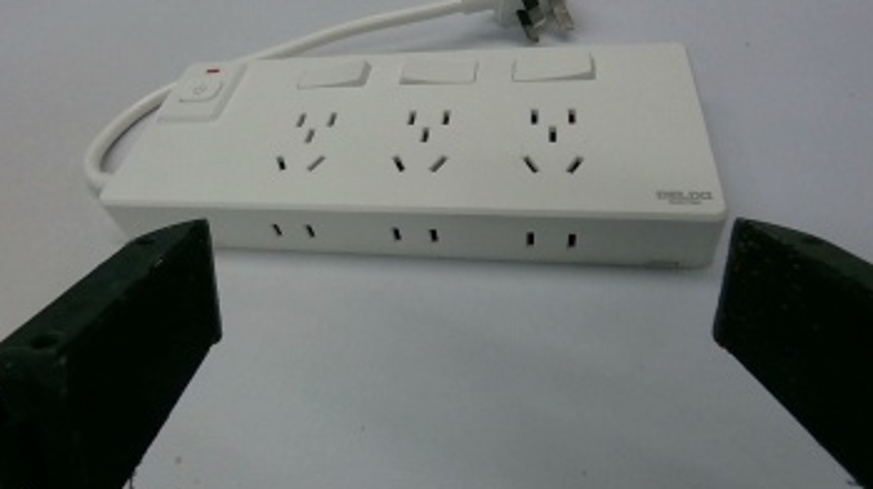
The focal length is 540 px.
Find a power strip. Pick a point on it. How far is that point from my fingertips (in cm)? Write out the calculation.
Where the fingertips would meet: pixel (458, 233), depth ≈ 11.2 cm
Power strip: pixel (517, 155), depth ≈ 18.0 cm
Forward = object depth - fingertip depth = 18.0 - 11.2 = 6.8 cm
Right of the fingertips ≈ 2.5 cm
Down from the fingertips ≈ -2.2 cm
Distance = √(forward² + right² + down²) = √(6.8² + 2.5² + (-2.2)²) = 7.6 cm
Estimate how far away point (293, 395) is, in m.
0.163
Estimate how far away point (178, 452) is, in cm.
15.7
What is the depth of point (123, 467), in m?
0.067
